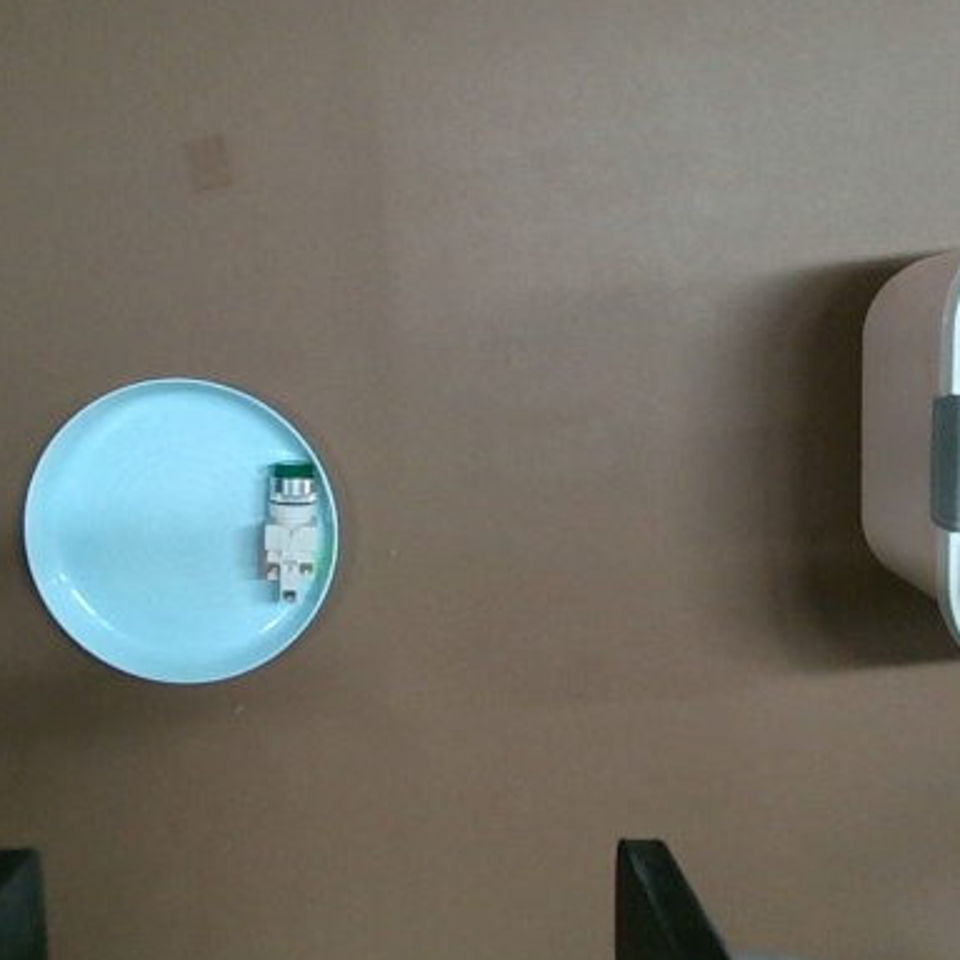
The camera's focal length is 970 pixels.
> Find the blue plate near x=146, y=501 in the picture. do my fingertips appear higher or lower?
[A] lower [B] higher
A
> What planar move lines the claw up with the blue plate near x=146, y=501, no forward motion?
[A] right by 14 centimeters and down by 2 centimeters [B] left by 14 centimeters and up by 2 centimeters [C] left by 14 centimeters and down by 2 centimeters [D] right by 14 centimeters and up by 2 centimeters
B
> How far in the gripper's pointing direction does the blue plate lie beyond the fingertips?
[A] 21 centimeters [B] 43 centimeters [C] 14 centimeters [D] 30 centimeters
B
